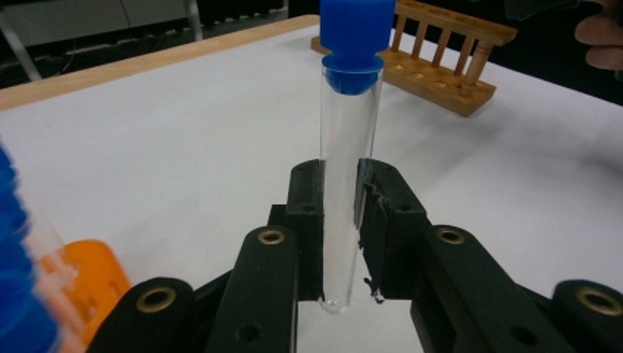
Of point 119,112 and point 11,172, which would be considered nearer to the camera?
point 11,172

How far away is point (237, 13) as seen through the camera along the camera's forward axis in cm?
229.9

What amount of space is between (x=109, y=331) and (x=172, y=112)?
1.010ft

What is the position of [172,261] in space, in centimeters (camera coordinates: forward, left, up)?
(20.0, 8.8, -5.3)

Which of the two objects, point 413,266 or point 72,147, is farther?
point 72,147

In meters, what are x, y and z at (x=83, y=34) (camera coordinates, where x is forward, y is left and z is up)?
(1.408, 1.018, 0.635)

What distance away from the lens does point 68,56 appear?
1.722 metres

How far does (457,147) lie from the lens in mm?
305

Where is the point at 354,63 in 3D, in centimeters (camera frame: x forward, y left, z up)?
(6.2, -0.8, 2.2)

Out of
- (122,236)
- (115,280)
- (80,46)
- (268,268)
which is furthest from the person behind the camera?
(80,46)

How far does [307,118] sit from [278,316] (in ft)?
0.946

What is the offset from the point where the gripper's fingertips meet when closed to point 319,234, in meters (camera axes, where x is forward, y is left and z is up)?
(-0.035, 0.008, -0.007)

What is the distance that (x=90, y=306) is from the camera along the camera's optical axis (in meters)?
0.129

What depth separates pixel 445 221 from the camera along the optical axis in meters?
0.236

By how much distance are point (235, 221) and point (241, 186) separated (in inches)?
1.40

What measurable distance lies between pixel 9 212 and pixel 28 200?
192 mm

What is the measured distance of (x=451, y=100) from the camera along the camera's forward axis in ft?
1.145

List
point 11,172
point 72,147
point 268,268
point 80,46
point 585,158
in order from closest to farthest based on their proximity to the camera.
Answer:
1. point 268,268
2. point 11,172
3. point 72,147
4. point 585,158
5. point 80,46

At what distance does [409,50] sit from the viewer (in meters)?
0.467

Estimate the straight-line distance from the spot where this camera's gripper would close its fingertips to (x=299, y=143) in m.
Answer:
0.188

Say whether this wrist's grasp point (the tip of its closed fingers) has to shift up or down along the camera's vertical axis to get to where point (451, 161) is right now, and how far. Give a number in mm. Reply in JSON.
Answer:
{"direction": "up", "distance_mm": 22}

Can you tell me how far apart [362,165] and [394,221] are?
0.050ft

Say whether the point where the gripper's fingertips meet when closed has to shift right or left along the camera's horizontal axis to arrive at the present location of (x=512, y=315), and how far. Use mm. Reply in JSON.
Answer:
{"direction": "right", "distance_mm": 22}

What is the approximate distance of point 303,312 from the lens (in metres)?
0.181

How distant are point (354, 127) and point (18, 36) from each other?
1.748m

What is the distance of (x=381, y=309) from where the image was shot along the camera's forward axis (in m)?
0.185

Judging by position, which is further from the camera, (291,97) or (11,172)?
(291,97)
